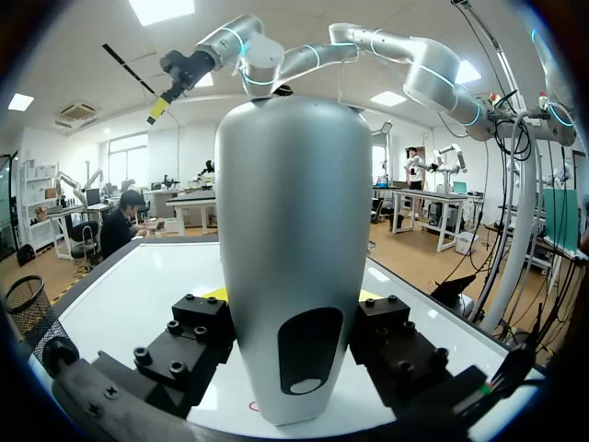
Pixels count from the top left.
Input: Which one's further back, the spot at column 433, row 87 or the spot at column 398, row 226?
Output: spot at column 398, row 226
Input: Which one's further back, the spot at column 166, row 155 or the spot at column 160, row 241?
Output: spot at column 166, row 155
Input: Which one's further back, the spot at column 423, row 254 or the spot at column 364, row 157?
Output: spot at column 423, row 254
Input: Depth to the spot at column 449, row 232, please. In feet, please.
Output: 7.7
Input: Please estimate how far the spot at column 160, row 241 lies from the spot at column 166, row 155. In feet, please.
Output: 16.5
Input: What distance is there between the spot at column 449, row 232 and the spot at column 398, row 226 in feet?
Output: 3.2
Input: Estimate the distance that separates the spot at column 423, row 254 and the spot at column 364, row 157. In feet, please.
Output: 8.8
